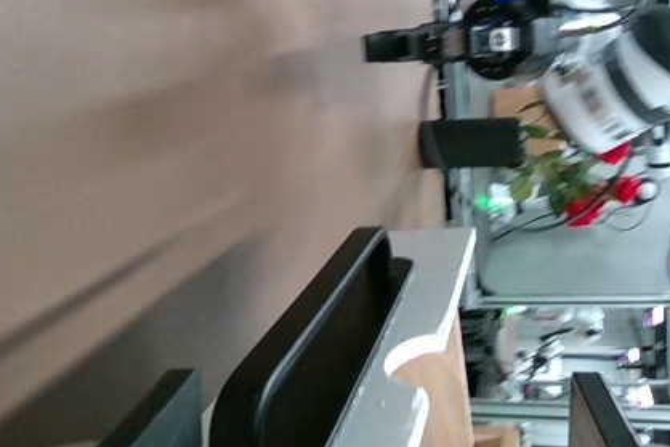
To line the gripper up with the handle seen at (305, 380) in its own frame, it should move 3.3 centimeters to the left and 2.4 centimeters down.
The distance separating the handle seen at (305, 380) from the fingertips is 6.6 centimeters.
